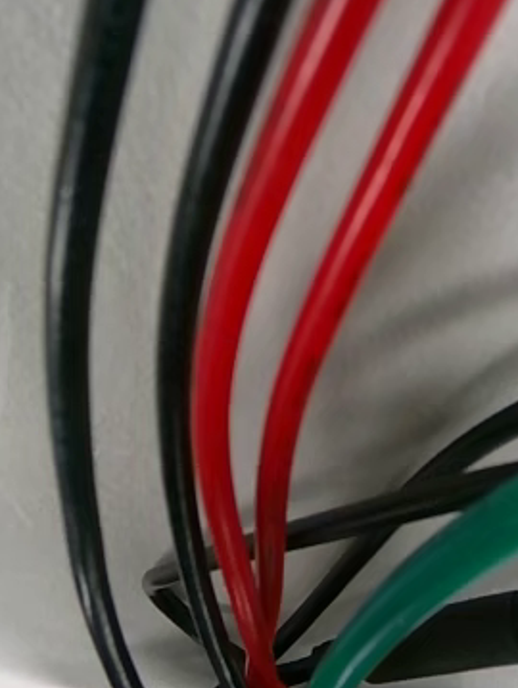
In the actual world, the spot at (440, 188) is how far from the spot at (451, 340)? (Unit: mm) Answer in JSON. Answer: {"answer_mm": 11}
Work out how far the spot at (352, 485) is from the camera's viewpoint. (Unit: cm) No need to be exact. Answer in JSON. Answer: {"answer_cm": 6}
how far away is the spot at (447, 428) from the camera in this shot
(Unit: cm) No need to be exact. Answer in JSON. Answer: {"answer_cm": 5}
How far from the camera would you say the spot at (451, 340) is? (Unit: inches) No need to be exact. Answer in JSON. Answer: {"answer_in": 2}
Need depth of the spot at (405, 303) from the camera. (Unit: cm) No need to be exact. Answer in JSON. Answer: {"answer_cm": 5}
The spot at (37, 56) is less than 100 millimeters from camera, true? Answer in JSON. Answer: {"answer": true}
